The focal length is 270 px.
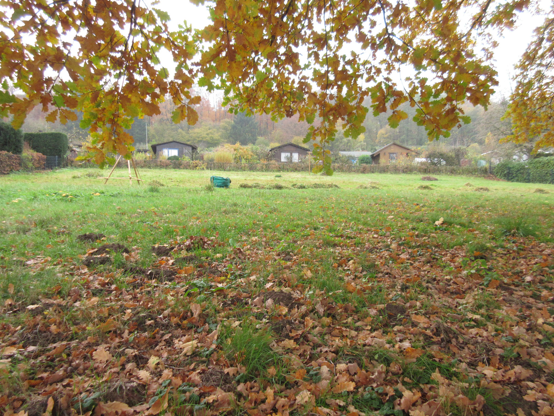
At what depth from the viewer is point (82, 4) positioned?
2402mm

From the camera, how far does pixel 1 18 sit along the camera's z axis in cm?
232

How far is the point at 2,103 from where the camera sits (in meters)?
2.10

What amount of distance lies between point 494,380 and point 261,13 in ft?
13.0

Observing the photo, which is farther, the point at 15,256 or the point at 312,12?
the point at 312,12

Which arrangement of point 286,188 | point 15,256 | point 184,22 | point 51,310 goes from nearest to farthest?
1. point 51,310
2. point 15,256
3. point 184,22
4. point 286,188

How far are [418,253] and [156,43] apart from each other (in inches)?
176

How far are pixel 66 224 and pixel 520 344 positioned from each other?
20.8 feet

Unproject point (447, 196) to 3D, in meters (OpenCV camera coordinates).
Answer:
(6.71, -0.44, 10.76)

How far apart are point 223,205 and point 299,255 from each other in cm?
411

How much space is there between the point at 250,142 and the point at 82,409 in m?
53.4

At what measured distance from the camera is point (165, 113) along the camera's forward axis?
5071 centimetres

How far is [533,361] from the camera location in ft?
6.14

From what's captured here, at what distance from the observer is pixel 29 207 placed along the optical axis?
6291 mm

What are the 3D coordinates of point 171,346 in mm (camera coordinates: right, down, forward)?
(-795, 1037, 2047)

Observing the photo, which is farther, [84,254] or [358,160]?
[358,160]

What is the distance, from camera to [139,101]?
2.63 metres

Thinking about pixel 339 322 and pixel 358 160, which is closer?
pixel 339 322

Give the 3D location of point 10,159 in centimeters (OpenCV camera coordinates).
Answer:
(-1433, -262, 1464)

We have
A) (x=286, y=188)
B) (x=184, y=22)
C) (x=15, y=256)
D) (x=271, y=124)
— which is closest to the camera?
(x=15, y=256)

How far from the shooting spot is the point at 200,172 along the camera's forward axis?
83.1 feet

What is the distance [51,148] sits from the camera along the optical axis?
66.5ft

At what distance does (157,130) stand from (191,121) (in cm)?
5731
